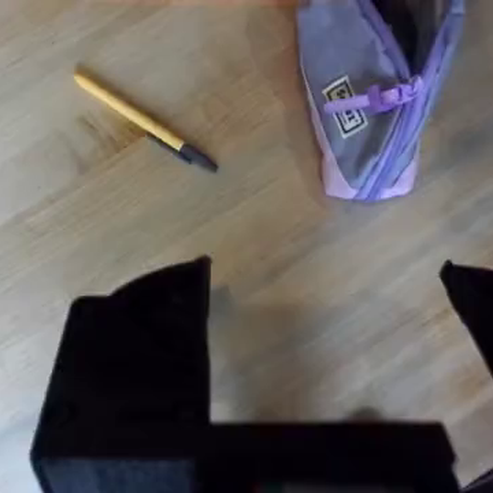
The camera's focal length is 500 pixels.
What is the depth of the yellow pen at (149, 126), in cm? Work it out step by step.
Physical span: about 14.6 cm
Endpoints: (74, 74), (214, 171)
Apparent span = sqrt((214 - 74)^2 + (171 - 74)^2) = 170 px
Depth = focal length * physical span / apparent span = 500 * 14.6 / 170 = 42.9 cm
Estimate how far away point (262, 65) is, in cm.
42.5
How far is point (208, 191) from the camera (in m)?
0.408
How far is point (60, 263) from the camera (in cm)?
40.3
